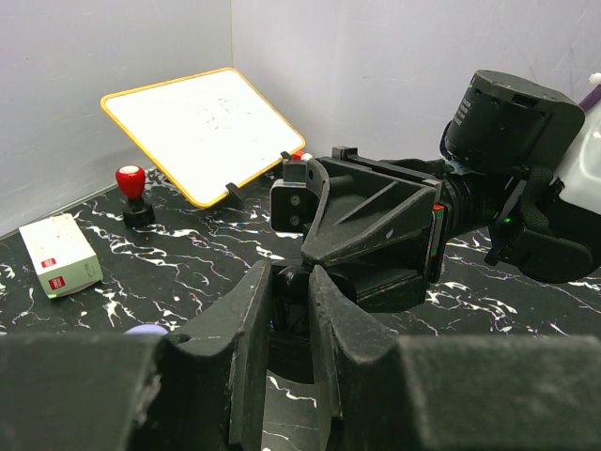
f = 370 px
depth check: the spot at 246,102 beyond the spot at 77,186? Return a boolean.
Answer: true
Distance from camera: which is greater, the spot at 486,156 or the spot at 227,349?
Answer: spot at 486,156
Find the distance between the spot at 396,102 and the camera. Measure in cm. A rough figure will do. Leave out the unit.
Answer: 63
